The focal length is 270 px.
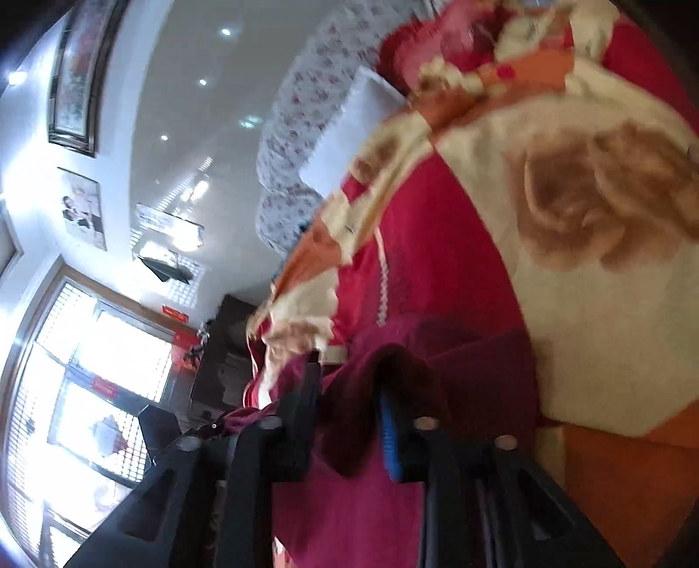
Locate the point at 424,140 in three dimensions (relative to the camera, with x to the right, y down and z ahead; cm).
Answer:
(9.5, -19.1, 26.7)

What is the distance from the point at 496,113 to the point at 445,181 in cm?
9.6

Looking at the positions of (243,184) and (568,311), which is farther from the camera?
(243,184)

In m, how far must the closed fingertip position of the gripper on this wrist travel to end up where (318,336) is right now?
0.270

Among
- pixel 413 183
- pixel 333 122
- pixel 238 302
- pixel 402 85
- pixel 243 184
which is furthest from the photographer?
pixel 238 302

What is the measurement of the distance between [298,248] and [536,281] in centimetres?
46.3

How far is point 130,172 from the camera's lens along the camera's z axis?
1.059 m

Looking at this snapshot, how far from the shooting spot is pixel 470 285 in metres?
0.185

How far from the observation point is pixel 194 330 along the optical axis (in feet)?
7.303

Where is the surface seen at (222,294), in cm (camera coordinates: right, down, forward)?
(-93.9, -5.9, 191.9)

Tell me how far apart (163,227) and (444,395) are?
1.863 m

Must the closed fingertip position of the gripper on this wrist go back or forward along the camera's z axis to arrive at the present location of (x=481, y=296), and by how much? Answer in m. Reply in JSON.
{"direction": "forward", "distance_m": 0.046}

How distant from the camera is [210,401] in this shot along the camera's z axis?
1487 millimetres

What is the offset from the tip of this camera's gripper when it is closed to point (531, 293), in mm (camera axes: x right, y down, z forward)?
(117, -42, 11)

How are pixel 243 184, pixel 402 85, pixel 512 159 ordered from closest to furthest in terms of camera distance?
pixel 512 159 < pixel 402 85 < pixel 243 184

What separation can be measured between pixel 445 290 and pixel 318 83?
729mm

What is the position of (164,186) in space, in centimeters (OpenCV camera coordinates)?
(-102.0, -65.4, 116.7)

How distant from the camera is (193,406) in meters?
1.488

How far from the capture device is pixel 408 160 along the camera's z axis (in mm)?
289

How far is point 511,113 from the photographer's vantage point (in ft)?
0.547

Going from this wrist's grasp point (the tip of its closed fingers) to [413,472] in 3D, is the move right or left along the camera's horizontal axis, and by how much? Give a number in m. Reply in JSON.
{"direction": "right", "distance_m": 0.019}

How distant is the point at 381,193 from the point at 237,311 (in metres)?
1.810

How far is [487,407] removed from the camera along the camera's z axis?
101mm

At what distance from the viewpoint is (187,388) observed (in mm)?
2151

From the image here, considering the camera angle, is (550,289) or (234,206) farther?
(234,206)

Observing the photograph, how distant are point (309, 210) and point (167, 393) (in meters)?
2.261

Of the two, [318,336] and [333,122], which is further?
[333,122]
